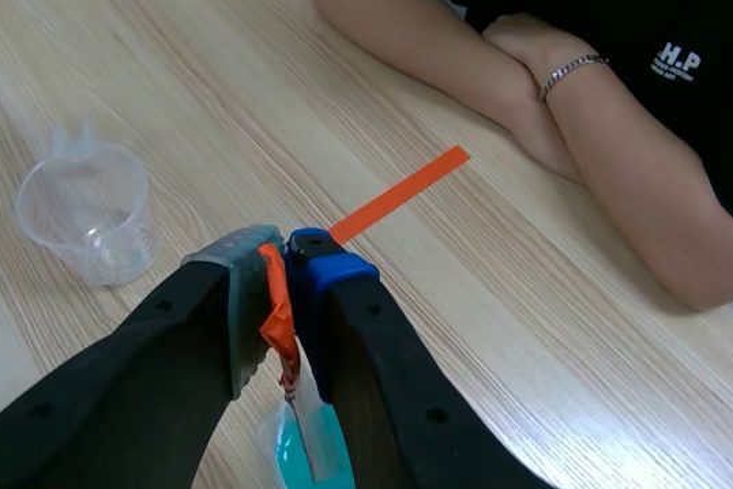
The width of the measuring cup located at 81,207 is 10.9 cm.
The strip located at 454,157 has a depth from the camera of 51.6 cm.
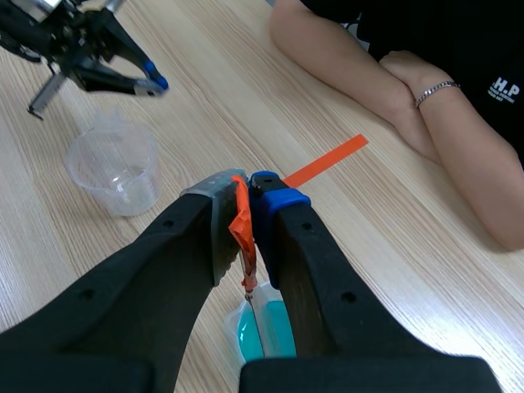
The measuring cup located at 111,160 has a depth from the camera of 45.3 cm.
